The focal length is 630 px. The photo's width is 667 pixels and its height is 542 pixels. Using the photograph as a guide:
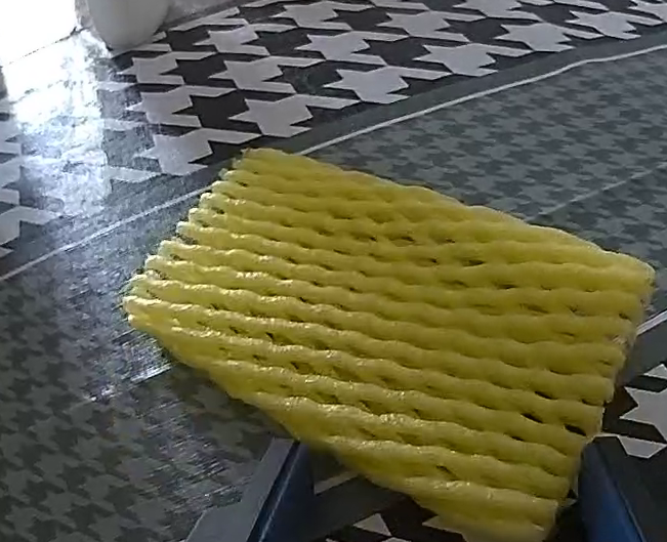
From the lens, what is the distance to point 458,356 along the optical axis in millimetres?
122

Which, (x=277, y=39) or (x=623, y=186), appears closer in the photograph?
(x=623, y=186)

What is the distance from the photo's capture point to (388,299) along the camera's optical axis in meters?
0.13

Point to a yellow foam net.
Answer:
(388, 334)

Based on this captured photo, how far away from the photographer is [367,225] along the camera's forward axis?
0.15m

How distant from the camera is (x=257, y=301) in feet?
0.45

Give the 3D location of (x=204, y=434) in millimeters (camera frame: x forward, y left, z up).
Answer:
(137, 30, -36)

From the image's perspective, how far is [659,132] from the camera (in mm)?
183

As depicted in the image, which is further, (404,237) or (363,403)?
(404,237)

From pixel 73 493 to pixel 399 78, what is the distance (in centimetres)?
16.9

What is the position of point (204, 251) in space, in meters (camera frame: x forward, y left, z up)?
(0.149, 0.031, 0.005)

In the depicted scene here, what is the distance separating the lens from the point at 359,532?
0.385 ft

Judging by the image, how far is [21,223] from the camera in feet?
0.65

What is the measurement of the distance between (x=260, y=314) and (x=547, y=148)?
0.343 ft

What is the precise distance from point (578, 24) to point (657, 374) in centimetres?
16.7

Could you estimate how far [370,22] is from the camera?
0.818ft

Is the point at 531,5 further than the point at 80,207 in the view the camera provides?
Yes

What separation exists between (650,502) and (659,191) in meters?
0.11
